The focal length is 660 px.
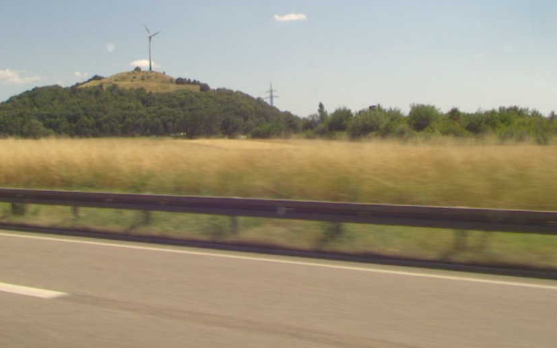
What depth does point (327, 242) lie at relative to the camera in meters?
10.7

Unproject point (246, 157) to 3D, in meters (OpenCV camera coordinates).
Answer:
(-0.79, -0.39, 16.20)

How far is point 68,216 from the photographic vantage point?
14085 mm

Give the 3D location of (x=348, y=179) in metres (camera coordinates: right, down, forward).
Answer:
(1.47, 0.12, 14.05)

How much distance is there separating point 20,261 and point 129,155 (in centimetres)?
949

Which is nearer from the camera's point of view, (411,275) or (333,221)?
(411,275)

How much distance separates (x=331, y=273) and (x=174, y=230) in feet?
13.7

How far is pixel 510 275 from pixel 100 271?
17.7 feet

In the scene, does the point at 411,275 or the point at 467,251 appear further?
the point at 467,251

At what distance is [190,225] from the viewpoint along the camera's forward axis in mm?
12360

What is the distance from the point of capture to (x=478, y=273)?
9.01 metres

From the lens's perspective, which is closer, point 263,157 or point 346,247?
point 346,247

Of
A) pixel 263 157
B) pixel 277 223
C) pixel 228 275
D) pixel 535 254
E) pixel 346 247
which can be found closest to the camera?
pixel 228 275

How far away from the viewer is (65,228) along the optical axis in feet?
43.2

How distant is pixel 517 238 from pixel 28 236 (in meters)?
8.75

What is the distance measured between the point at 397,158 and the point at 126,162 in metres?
7.21

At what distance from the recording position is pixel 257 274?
878cm

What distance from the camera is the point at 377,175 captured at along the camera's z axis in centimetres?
1382

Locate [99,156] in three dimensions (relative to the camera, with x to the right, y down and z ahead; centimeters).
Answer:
(-483, -45, 1781)

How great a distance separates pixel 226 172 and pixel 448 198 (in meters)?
5.28

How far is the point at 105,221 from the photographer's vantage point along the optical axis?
13183 millimetres

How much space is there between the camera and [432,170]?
14.6m

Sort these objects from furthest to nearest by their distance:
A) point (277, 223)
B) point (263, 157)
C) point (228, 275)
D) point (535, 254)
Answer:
point (263, 157) > point (277, 223) > point (535, 254) > point (228, 275)
